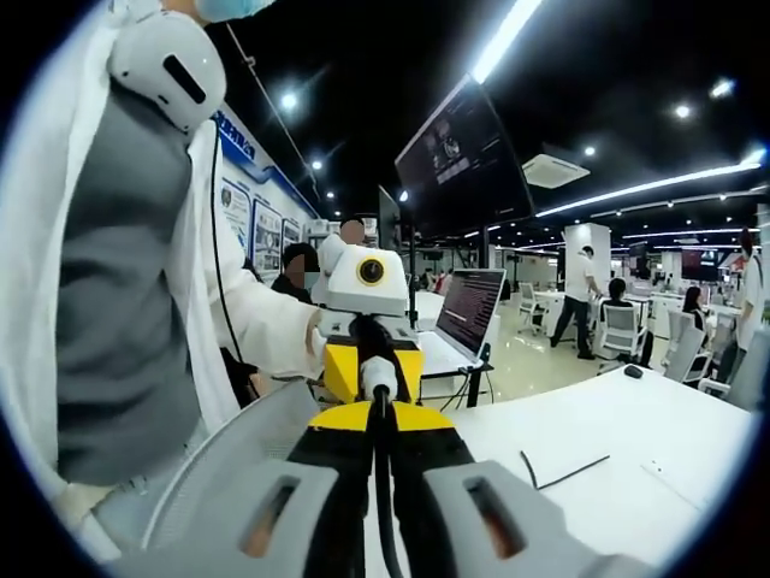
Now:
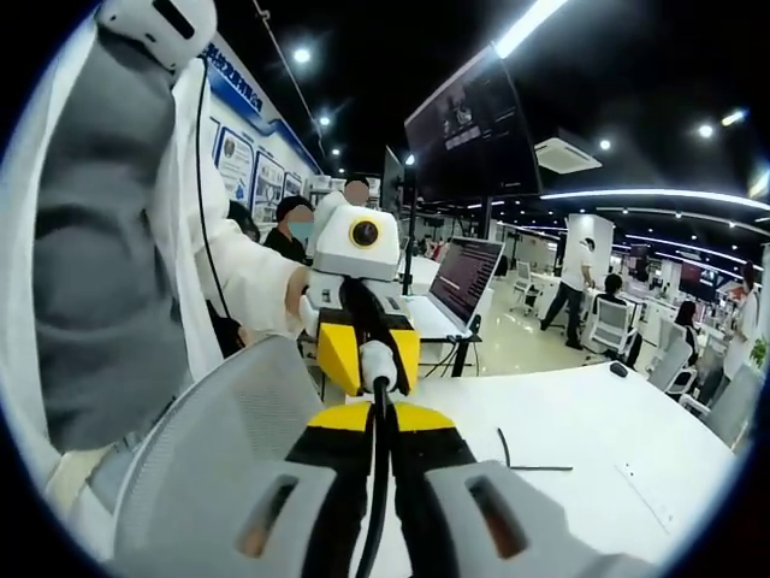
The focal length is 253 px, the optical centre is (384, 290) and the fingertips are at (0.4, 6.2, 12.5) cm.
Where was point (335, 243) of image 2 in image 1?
[344, 283]
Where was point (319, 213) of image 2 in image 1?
[326, 257]
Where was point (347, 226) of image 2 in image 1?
[354, 266]
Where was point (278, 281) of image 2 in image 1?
[297, 324]
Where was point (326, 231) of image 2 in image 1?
[336, 272]
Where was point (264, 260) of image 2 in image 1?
[282, 306]
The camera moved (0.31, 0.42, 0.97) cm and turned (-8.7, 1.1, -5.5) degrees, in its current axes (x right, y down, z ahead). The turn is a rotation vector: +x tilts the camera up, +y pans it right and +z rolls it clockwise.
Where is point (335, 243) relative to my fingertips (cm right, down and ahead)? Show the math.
In image 1: (344, 283)
Lens distortion: small
With the camera's turn undone = (344, 283) rotated by (8.7, -1.1, 5.5) degrees = (341, 240)
Parallax in x = 341 - 335 = 6 px, too small to triangulate
Estimated depth ≈ 21.9 cm
Right of the camera ≈ -4.4 cm
Down from the camera ≈ -4.1 cm
Offset = (right, down, depth) - fingertips = (-4.4, -4.1, 21.9) - (0.4, 6.2, 12.5) = (-4.8, -10.3, 9.4) cm
Would closing now pinch that exact spot? no
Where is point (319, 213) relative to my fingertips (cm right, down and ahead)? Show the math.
In image 1: (326, 257)
Lens distortion: small
With the camera's turn undone = (326, 257) rotated by (8.7, -1.1, 5.5) degrees = (324, 211)
Parallax in x = 324 - 319 = 5 px, too small to triangulate
Estimated depth ≈ 23.8 cm
Right of the camera ≈ -6.5 cm
Down from the camera ≈ -7.6 cm
Offset = (right, down, depth) - fingertips = (-6.5, -7.6, 23.8) - (0.4, 6.2, 12.5) = (-6.9, -13.8, 11.3) cm
Would closing now pinch that exact spot? no
